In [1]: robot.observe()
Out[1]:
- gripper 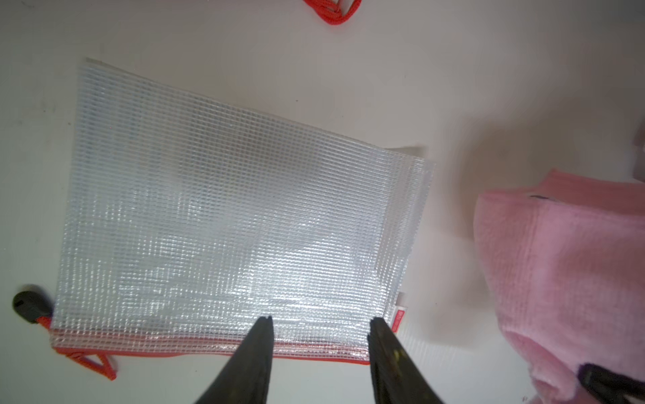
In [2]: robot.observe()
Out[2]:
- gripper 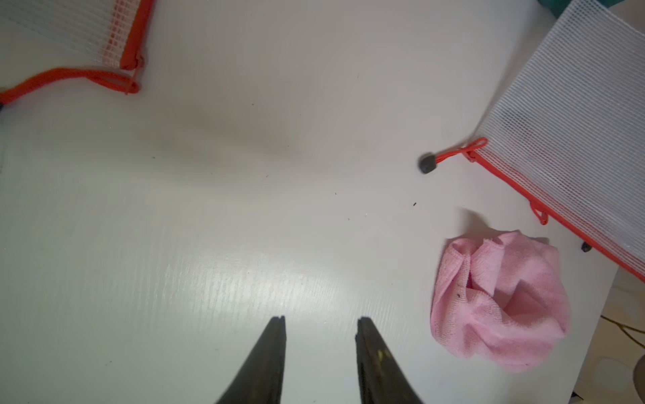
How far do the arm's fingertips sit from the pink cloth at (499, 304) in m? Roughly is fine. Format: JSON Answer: {"value_m": 0.30}
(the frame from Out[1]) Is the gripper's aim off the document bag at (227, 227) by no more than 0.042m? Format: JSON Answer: {"value": false}
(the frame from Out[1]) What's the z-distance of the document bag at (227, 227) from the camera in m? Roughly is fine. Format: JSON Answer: {"value_m": 0.17}
